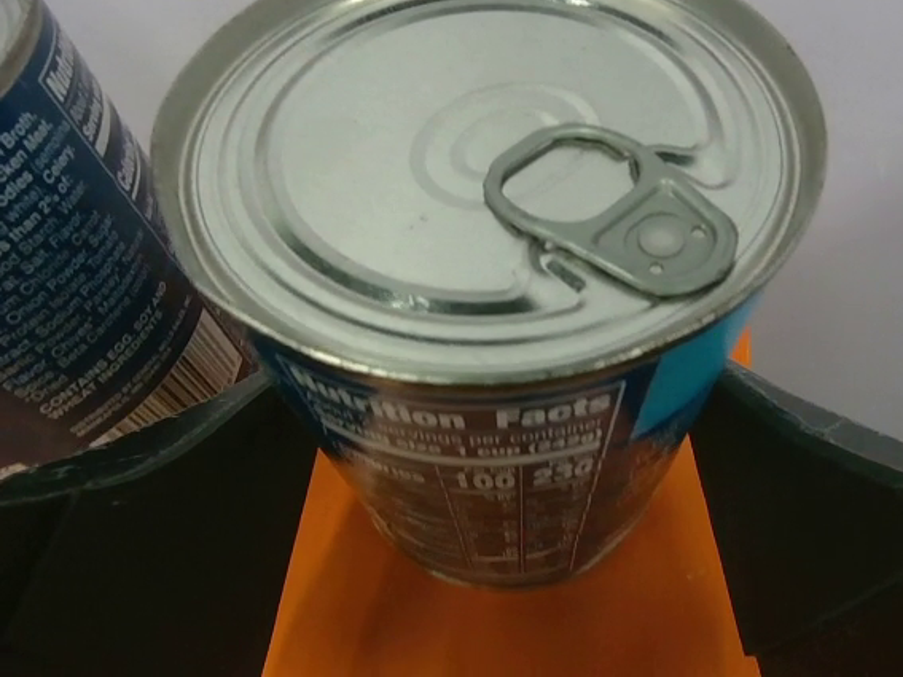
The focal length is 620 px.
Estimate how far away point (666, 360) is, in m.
0.068
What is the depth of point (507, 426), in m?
0.071
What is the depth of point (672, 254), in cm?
6.9
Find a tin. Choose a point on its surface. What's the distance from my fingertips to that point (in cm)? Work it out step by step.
Where the fingertips would meet: pixel (501, 367), depth ≈ 14.9 cm
Tin: pixel (494, 182), depth ≈ 7.5 cm
Forward = object depth - fingertip depth = 7.5 - 14.9 = -7.4 cm
Right of the fingertips ≈ 0.0 cm
Down from the fingertips ≈ -3.1 cm
Total distance = √(forward² + right² + down²) = √((-7.4)² + 0.0² + (-3.1)²) = 8.0 cm
